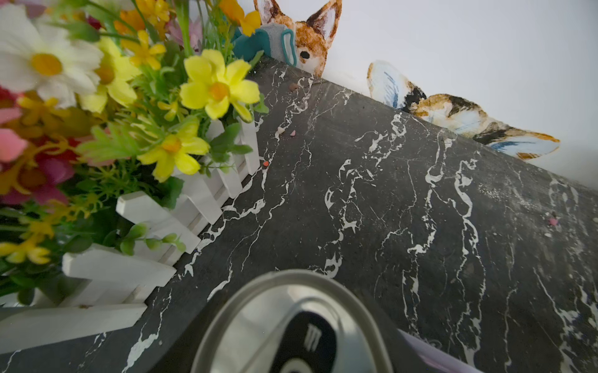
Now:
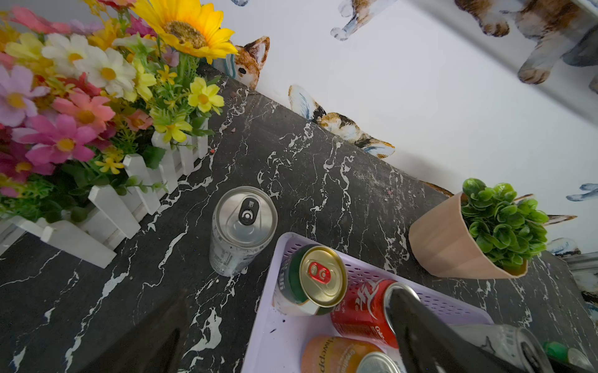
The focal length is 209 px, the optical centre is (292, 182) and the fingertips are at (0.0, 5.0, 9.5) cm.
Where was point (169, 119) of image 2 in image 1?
[163, 137]
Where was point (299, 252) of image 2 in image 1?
out of view
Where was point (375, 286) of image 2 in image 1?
out of view
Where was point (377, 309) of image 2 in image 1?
out of view
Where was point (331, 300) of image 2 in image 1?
out of view
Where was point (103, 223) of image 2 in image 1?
[112, 285]
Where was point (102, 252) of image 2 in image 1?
[120, 316]
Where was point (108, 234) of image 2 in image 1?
[131, 289]
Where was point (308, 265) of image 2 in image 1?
out of view
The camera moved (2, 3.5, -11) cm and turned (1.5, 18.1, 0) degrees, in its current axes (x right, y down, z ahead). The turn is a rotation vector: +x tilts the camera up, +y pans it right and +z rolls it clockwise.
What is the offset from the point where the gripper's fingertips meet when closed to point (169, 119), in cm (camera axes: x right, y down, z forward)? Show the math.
In image 1: (163, 137)
Lens distortion: small
Without the rotation = (163, 137) rotated by (-1.5, -18.1, 0) degrees = (46, 129)
Shift in x = 46 - 169 = -123 px
Pixels from centre = 46 - 292 = -246 px
Depth = (focal length * move right - pixels from centre * move ahead) / shift = (209 * 2 - (-246) * (-11)) / (-123) = (418 - 2706) / (-123) = -2288 / (-123) = 18.6 cm
Right of the camera: about -11.0 cm
Down from the camera: about -5.2 cm
Offset = (right, down, depth) - fingertips = (-11.0, -5.2, 18.6) - (0.0, 5.0, 9.5) = (-11.0, -10.2, 9.1) cm
Would closing now pinch that exact spot? no
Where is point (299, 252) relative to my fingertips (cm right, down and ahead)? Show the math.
In image 1: out of view, so can't triangulate
Depth: about 22.5 cm
Right of the camera: about 0.7 cm
Down from the camera: about 7.1 cm
Offset = (right, down, depth) - fingertips = (0.7, 7.1, 22.5) - (0.0, 5.0, 9.5) = (0.7, 2.1, 13.0) cm
Would closing now pinch that exact spot? no
